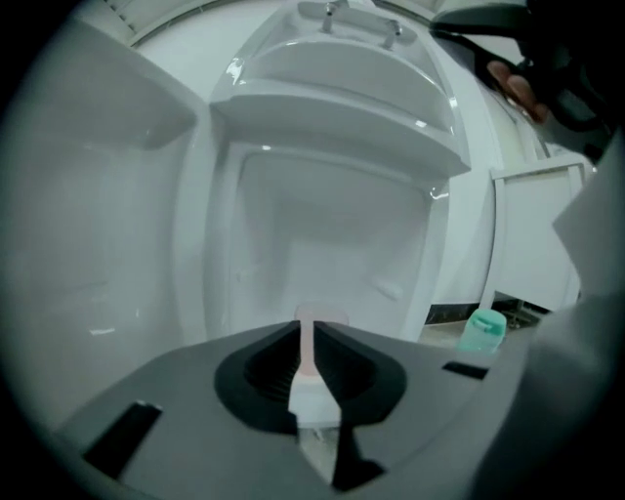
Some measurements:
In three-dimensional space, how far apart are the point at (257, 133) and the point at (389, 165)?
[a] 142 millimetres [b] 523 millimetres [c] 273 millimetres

[a] 142 millimetres

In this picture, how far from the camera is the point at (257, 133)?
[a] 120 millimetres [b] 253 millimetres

[a] 120 millimetres

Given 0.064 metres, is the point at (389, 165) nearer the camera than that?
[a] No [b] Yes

[a] No

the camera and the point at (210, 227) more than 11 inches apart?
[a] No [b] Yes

[a] No

